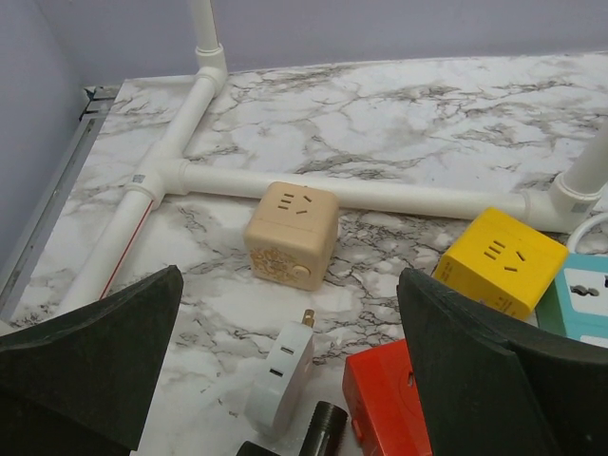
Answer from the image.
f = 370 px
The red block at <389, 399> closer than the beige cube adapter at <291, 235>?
Yep.

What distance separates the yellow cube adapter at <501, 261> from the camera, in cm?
23.2 cm.

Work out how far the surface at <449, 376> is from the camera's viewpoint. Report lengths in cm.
9.9 cm.

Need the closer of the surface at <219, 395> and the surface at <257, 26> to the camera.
The surface at <219, 395>.

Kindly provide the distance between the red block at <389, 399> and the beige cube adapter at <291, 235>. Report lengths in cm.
11.8 cm.

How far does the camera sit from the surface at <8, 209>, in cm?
36.4 cm.

